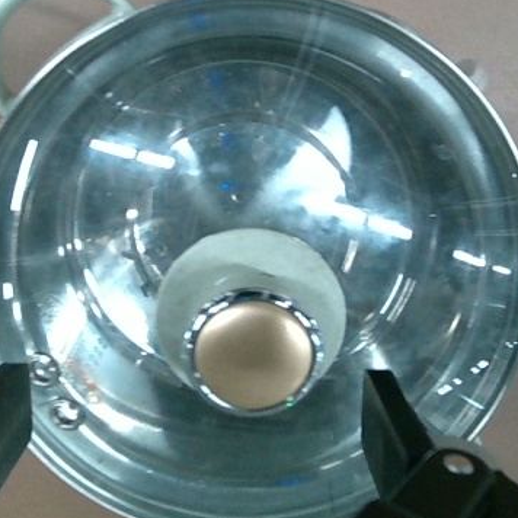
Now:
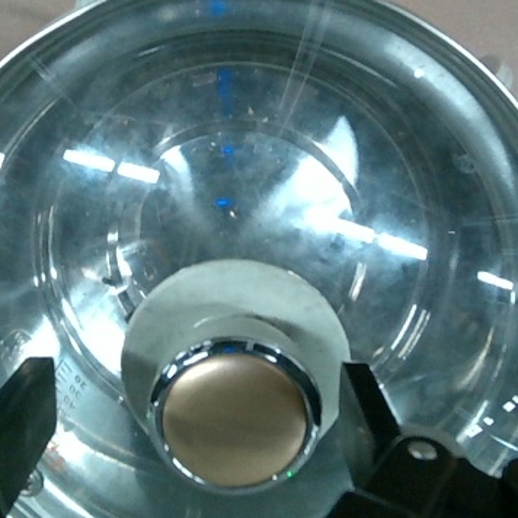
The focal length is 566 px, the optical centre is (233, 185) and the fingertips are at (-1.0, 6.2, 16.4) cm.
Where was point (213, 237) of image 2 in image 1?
[221, 216]
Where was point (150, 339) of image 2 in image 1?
[181, 294]
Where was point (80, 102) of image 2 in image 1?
[105, 98]
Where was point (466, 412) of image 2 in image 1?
[438, 373]
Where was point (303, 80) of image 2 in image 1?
[304, 78]
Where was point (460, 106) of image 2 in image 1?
[440, 104]
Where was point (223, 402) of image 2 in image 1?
[244, 340]
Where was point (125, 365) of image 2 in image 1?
[160, 316]
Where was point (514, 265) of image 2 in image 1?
[484, 244]
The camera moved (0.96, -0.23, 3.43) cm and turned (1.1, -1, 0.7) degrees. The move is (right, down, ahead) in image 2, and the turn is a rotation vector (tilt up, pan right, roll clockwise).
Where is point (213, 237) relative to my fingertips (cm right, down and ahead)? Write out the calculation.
Match in image 1: (221, 216)
Lens distortion: small
With the camera's turn undone = (221, 216) rotated by (-1.1, 1, -0.7) degrees = (231, 227)
Shift in x = 231 - 213 = 18 px
Pixels from centre = 231 - 233 = -2 px
Depth = (focal length × move right - pixels from centre × move ahead) / shift = (566 × 0.96 - (-2) × 3.43) / 18 = (543.36 - (-6.86)) / 18 = 550.22 / 18 = 30.6 cm
Right of the camera = (x - centre x) × depth / focal length = (213 - 233) × 30.6 / 566 = -1.1 cm
Down from the camera = (y - centre y) × depth / focal length = (237 - 185) × 30.6 / 566 = 2.8 cm
From the fingertips = (right, down, depth) - fingertips = (-1.1, 2.8, 30.6) - (-1.0, 6.2, 16.4) = (-0.1, -3.4, 14.2) cm
Would closing now pinch that exact spot? no
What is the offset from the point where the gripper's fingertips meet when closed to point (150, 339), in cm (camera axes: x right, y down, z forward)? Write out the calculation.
Match in image 1: (181, 294)
Lens distortion: small
With the camera's turn undone = (181, 294) rotated by (-1.1, 1, -0.7) degrees = (192, 306)
Shift in x = 192 - 150 = 42 px
Pixels from centre = 192 - 233 = -41 px
Depth = (focal length × move right - pixels from centre × move ahead) / shift = (566 × 0.96 - (-41) × 3.43) / 42 = (543.36 - (-140.63)) / 42 = 683.99 / 42 = 16.3 cm
Right of the camera = (x - centre x) × depth / focal length = (150 - 233) × 16.3 / 566 = -2.4 cm
Down from the camera = (y - centre y) × depth / focal length = (339 - 185) × 16.3 / 566 = 4.4 cm
From the fingertips = (right, down, depth) - fingertips = (-2.4, 4.4, 16.3) - (-1.0, 6.2, 16.4) = (-1.4, -1.8, -0.1) cm
Would closing now pinch that exact spot? maybe
